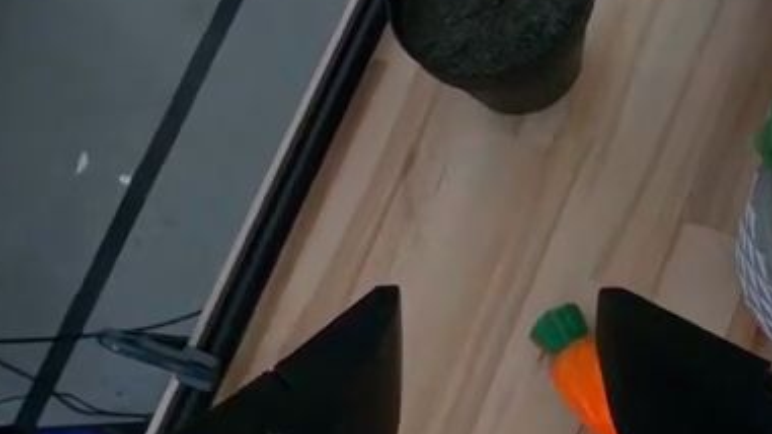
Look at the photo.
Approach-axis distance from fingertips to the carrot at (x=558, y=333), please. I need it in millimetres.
about 226 mm
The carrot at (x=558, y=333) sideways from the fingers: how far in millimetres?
right by 53 mm
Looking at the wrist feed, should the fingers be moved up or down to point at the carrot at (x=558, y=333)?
down
